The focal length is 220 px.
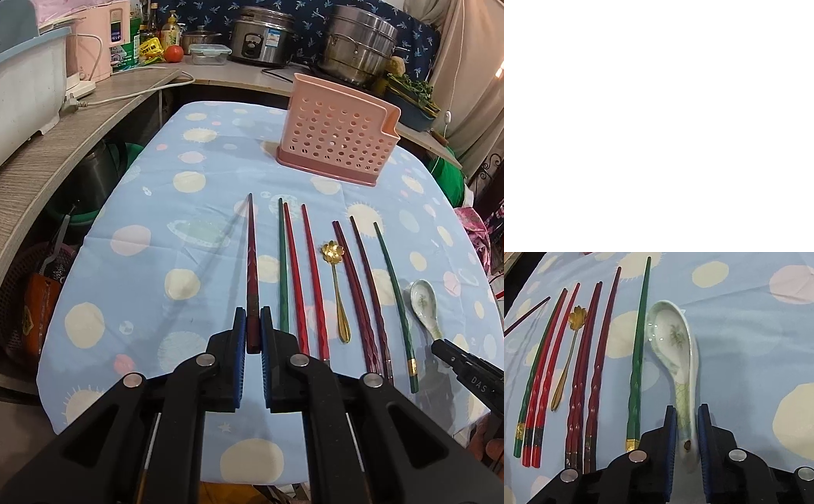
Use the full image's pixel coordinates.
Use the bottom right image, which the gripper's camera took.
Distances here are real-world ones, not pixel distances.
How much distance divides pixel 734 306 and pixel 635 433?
119mm

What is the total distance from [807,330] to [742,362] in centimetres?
5.2

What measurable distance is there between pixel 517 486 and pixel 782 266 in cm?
33.5

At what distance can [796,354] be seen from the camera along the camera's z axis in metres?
0.12

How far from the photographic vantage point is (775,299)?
0.14 meters

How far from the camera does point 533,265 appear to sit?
618 mm

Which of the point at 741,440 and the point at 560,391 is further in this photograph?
the point at 560,391

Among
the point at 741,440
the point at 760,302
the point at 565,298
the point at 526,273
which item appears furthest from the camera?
the point at 526,273

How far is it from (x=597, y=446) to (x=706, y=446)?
0.11 m

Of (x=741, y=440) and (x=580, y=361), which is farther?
(x=580, y=361)

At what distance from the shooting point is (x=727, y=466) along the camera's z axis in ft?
0.23

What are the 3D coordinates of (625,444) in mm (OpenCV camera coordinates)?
(-24, 46, 152)

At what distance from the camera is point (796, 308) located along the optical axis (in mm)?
134

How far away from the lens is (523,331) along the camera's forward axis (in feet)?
1.01

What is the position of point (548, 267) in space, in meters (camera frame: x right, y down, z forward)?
(-0.249, -0.228, 0.402)

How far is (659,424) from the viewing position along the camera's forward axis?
147 mm

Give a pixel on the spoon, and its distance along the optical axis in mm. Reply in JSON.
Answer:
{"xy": [676, 346], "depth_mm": 152}

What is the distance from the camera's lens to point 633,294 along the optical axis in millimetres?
218
